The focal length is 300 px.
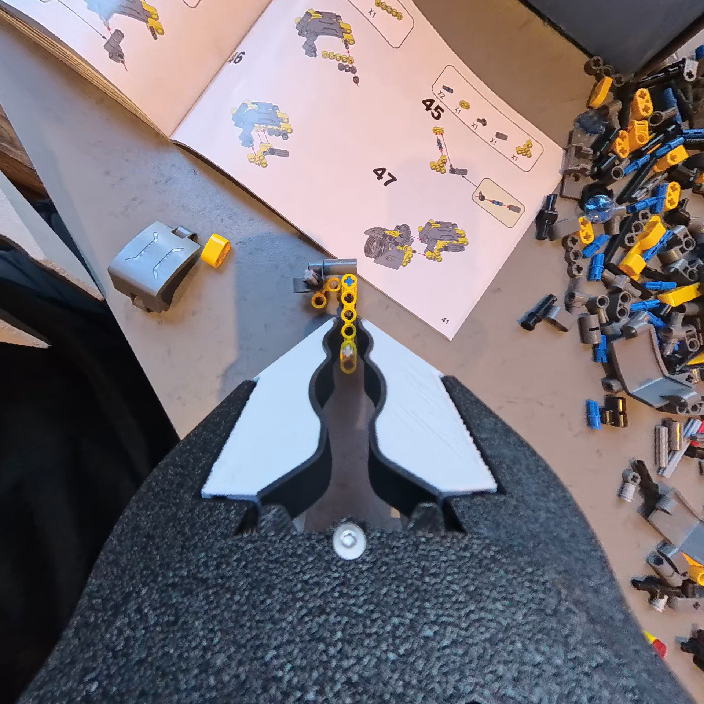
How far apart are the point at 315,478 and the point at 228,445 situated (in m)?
0.02

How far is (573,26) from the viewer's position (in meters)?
0.16

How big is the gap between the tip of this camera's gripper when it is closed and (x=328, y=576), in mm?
117

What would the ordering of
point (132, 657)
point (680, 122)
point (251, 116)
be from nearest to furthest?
point (132, 657) → point (251, 116) → point (680, 122)

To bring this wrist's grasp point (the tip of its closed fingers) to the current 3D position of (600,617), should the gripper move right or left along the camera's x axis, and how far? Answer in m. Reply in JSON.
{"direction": "right", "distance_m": 0.039}

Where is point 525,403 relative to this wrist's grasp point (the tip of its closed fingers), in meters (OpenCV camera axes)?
(0.100, 0.044, 0.017)

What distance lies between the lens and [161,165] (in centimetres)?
15.3

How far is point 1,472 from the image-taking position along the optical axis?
144 mm

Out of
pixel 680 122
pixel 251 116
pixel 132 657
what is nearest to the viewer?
pixel 132 657

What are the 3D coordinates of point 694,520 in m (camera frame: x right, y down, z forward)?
(0.201, 0.098, 0.173)

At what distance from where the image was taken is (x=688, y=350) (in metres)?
0.17

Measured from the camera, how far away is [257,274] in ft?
0.52

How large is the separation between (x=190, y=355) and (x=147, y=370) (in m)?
0.02

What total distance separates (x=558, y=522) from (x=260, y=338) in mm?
141

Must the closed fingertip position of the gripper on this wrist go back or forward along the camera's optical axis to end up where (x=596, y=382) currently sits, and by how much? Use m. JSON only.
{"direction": "forward", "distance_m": 0.019}

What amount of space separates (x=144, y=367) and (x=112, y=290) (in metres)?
0.04

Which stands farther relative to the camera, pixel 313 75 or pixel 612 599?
pixel 313 75

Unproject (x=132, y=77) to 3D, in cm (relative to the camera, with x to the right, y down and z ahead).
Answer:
(-9.8, -12.3, 13.2)

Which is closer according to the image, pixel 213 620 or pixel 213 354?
pixel 213 620

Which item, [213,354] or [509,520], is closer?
[509,520]

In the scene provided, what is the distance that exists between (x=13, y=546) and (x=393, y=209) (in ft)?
0.82

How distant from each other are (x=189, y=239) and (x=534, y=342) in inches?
7.58

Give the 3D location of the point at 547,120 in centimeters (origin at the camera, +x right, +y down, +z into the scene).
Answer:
(11.1, -13.1, 16.7)

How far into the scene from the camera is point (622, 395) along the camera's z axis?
17.3 centimetres

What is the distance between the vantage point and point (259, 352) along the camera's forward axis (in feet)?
0.52

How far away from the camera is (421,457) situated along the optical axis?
7.1 centimetres

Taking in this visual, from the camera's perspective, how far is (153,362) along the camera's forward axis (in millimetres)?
155
